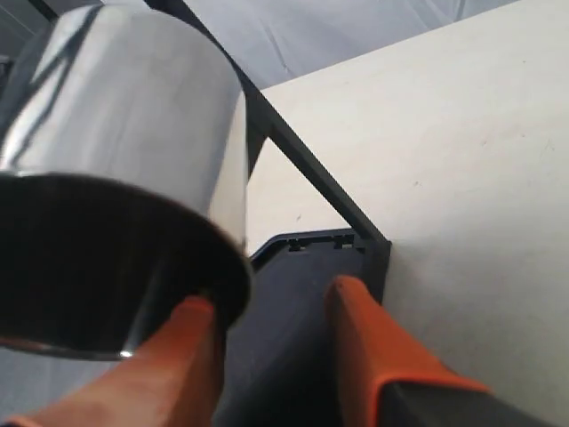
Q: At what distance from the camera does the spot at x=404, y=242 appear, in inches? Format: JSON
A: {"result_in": 13.1}
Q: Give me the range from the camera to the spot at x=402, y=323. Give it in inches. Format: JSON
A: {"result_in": 11.7}
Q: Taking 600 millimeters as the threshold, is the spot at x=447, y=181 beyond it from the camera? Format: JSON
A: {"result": false}
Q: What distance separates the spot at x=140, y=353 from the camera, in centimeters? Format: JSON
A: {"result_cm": 7.8}
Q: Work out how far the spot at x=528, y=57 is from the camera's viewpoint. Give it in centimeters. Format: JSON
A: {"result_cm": 37.1}
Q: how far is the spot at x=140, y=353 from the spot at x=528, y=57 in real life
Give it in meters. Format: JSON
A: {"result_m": 0.399}
